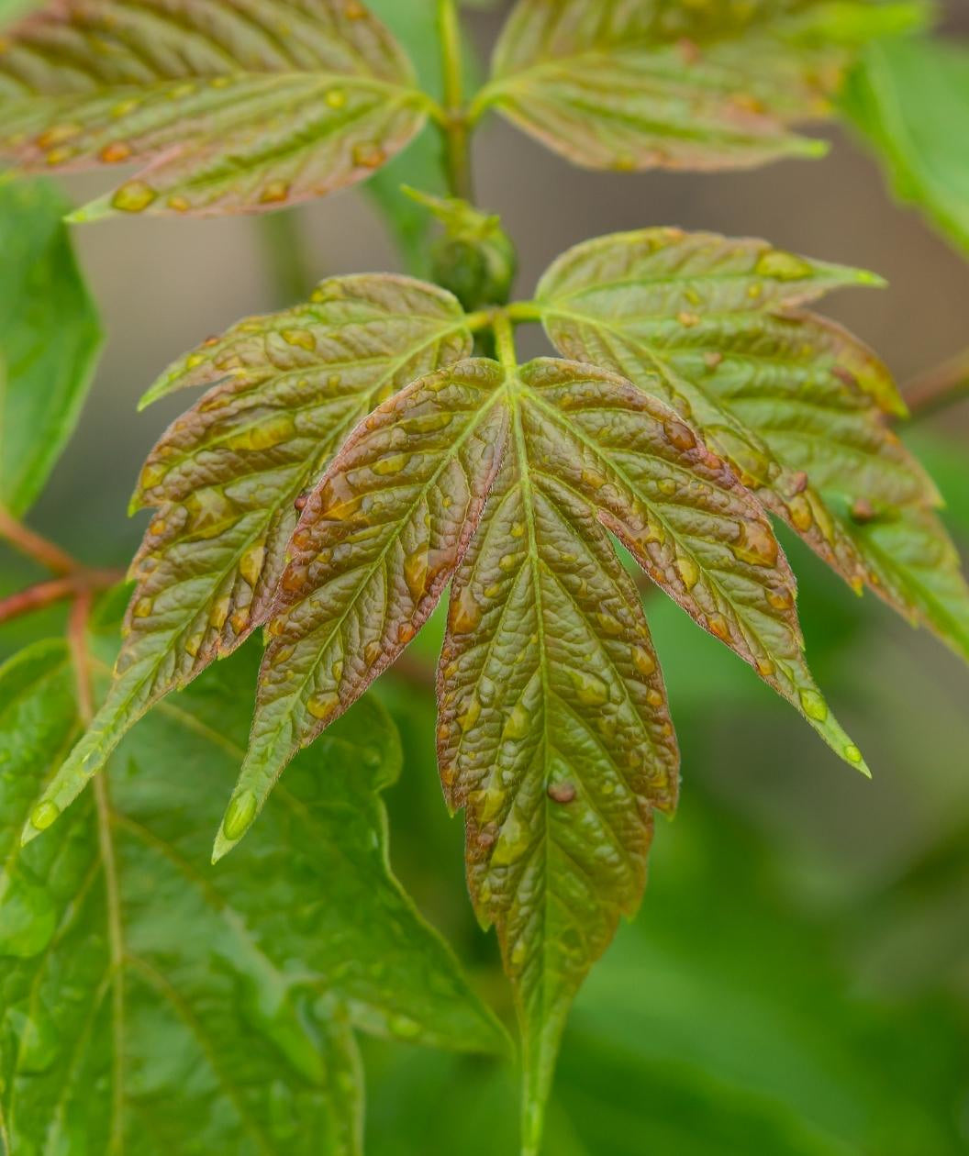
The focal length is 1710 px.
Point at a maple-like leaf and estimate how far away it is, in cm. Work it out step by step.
Location: (528, 634)
Endpoints: (510, 362), (533, 1142)
Apparent size = √((533 − 510)² + (1142 − 362)²) = 780 px
True size ≈ 5.6 cm
Depth = focal length × true size ÷ apparent size = 1710 × 5.6 ÷ 780 = 12.3 cm
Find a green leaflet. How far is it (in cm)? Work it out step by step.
Location: (253, 478)
Endpoints: (27, 834), (387, 274)
Apparent size = √((387 − 27)² + (834 − 274)²) = 666 px
True size ≈ 4.8 cm
Depth = focal length × true size ÷ apparent size = 1710 × 4.8 ÷ 666 = 12.3 cm
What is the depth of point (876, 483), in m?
0.136
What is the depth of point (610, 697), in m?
0.121
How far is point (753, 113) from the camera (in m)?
0.157
